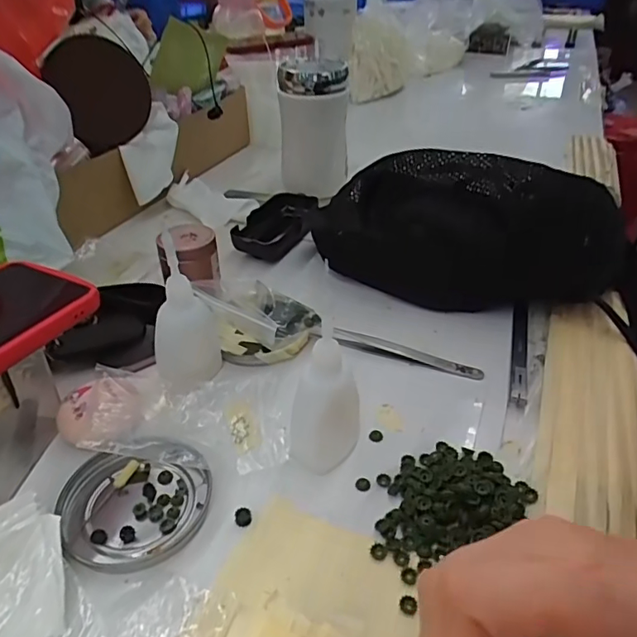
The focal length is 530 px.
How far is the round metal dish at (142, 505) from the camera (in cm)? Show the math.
Edge pixels: (54, 512), (207, 512)
Physical size: about 8.3 cm
Size in pixels = 207 - 54 = 153 px
Distance = focal length * physical size / size in pixels = 530 * 8.3 / 153 = 28.8 cm
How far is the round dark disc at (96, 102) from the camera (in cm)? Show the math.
Edge pixels: (68, 36), (128, 142)
Physical size: about 11.7 cm
Size in pixels = sqrt((128 - 68)^2 + (142 - 36)^2) = 122 px
Distance = focal length * physical size / size in pixels = 530 * 11.7 / 122 = 50.8 cm
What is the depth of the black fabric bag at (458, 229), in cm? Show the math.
Edge pixels: (230, 234), (627, 234)
Physical size: about 34.2 cm
Size in pixels = 627 - 230 = 397 px
Distance = focal length * physical size / size in pixels = 530 * 34.2 / 397 = 45.7 cm
